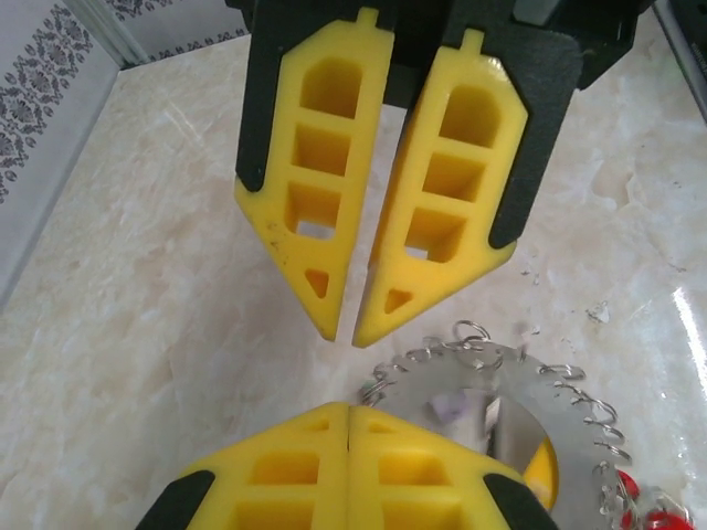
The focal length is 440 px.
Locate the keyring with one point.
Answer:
(473,343)

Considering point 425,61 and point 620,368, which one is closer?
point 425,61

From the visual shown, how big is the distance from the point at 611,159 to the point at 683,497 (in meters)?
0.24

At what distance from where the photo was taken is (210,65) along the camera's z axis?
0.62 metres

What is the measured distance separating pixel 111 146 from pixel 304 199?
2.009 ft

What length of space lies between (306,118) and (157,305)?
0.39 m

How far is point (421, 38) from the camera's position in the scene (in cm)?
10.4

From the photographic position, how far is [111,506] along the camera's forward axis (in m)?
0.34

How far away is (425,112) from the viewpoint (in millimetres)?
83

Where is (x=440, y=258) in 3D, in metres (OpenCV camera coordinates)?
(0.021, -0.002, 0.098)

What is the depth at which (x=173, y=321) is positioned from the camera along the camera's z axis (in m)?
0.41

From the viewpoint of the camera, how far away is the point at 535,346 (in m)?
0.29

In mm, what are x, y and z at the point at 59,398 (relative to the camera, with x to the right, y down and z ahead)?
(-270, 122, 405)

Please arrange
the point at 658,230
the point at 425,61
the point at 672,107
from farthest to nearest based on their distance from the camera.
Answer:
the point at 672,107, the point at 658,230, the point at 425,61

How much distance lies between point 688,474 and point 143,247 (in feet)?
1.61

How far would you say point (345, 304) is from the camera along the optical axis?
0.35 meters

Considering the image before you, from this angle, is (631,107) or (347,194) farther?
(631,107)

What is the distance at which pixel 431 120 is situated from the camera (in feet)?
0.27
